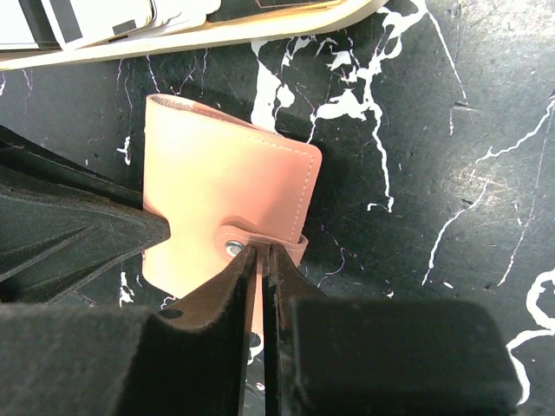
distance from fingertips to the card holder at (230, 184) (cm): 3.1
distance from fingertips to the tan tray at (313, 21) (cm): 9.3
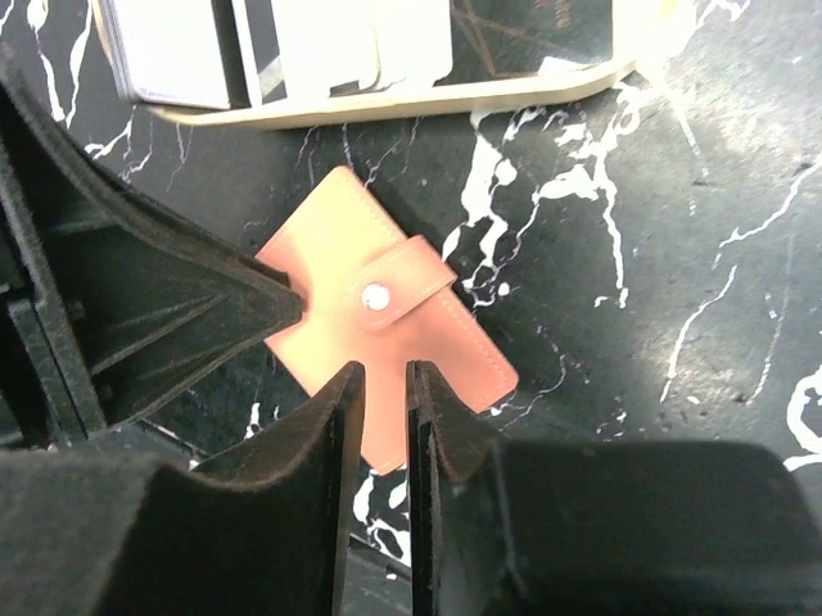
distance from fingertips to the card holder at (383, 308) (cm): 4.0
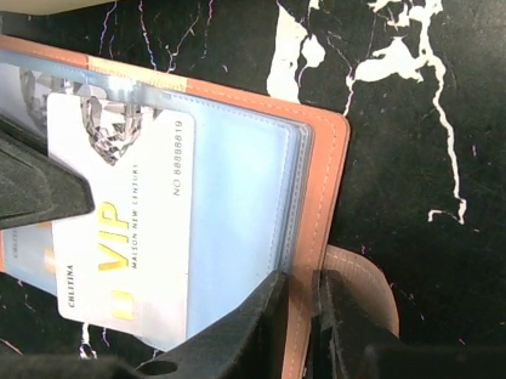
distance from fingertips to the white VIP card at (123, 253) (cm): 6.9
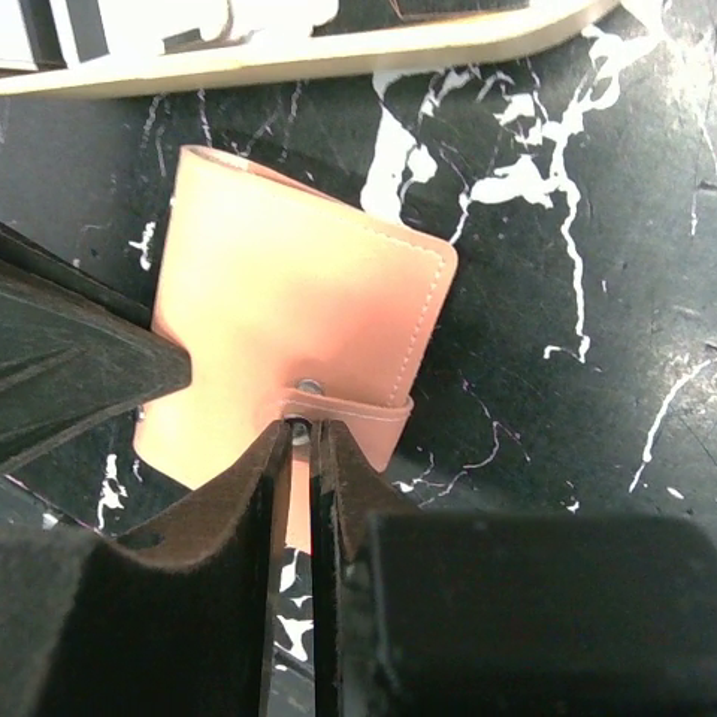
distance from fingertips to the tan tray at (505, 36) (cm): 9.6
